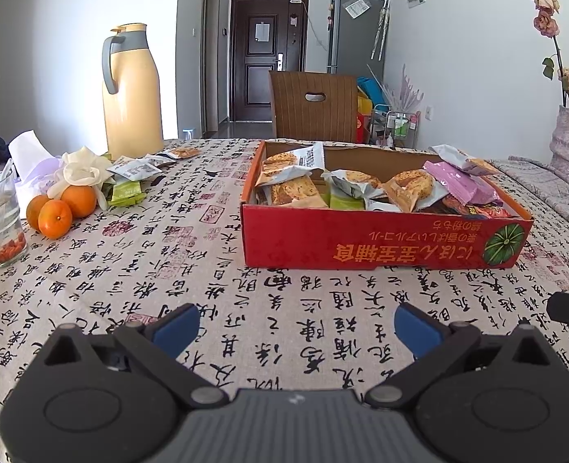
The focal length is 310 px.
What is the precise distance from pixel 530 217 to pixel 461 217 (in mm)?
113

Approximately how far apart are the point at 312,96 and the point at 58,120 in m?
3.00

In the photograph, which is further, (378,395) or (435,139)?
(435,139)

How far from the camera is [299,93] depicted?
118.7 centimetres

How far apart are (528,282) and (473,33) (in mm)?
1558

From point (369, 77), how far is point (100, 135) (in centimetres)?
285.4

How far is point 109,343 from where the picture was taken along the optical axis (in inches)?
3.13

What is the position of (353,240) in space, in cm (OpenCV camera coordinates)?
(6.4, 0.8, 28.1)

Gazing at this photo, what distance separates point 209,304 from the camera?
258 millimetres

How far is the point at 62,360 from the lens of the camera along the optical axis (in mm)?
69

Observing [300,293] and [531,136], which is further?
[531,136]

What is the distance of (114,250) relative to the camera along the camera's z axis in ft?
1.05

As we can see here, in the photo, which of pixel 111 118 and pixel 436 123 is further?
pixel 436 123

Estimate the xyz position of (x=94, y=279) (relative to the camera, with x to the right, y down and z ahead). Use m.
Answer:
(-0.199, 0.050, 0.273)

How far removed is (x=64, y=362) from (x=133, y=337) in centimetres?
2.6

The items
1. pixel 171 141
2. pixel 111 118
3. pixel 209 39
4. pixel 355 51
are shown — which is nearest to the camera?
pixel 111 118

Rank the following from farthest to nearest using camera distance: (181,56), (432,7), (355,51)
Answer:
(355,51), (181,56), (432,7)

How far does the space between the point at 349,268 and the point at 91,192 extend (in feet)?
1.21

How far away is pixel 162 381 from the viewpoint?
0.06 m

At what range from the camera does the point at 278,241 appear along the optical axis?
284 mm

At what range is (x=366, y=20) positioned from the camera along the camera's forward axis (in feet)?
8.13

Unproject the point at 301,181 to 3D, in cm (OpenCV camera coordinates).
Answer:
(1.8, -5.4, 32.5)

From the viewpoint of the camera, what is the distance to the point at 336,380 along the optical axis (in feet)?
0.64
